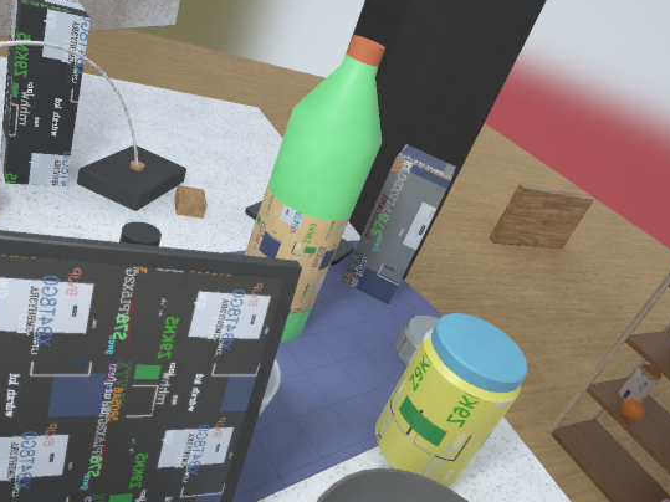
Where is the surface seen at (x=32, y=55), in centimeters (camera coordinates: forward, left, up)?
(58.8, 32.7, 21.2)

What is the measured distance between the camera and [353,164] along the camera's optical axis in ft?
1.60

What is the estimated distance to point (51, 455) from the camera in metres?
0.30

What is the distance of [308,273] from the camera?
546 millimetres

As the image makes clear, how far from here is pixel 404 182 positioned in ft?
2.15

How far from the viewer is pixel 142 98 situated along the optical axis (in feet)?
3.40

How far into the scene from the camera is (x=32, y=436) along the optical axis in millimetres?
288

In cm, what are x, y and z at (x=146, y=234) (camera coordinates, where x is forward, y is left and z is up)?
(43.1, 14.8, 1.3)

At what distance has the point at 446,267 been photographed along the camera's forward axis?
2.79 meters

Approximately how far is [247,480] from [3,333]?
9.68 inches

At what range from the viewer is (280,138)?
1.12m

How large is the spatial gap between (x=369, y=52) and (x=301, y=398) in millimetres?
323

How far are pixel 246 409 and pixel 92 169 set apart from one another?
490mm

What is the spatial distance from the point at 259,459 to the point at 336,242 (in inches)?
8.24

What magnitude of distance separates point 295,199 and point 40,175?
36.8 cm

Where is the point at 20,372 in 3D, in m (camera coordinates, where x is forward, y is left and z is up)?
(0.270, 0.154, -0.059)

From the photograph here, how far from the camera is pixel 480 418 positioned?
17.67 inches
